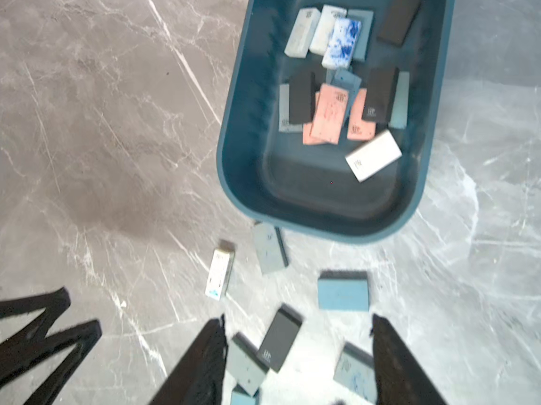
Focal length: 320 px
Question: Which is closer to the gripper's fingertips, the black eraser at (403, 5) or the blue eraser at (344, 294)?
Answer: the blue eraser

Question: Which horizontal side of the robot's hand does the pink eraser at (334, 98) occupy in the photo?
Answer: right

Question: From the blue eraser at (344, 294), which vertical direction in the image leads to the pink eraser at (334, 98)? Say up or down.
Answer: up

